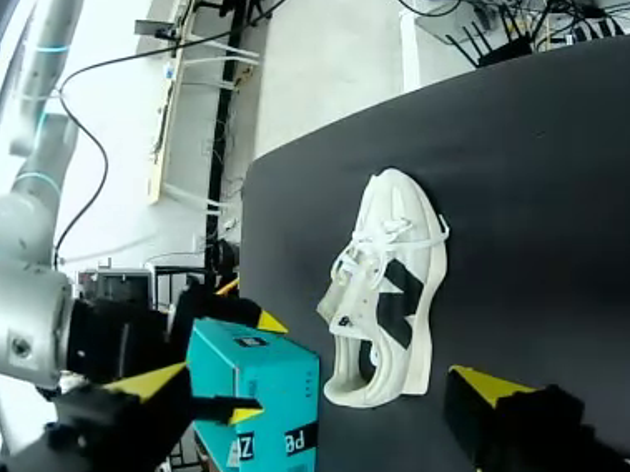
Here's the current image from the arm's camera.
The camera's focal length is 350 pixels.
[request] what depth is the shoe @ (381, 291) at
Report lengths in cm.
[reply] 37.6 centimeters
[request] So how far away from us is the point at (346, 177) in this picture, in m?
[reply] 0.557 meters
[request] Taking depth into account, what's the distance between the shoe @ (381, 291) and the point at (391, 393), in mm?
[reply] 123 millimeters
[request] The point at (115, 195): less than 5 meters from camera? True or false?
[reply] True
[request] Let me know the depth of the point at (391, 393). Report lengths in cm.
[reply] 37.3 centimeters
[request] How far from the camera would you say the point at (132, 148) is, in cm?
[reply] 292.8 centimeters
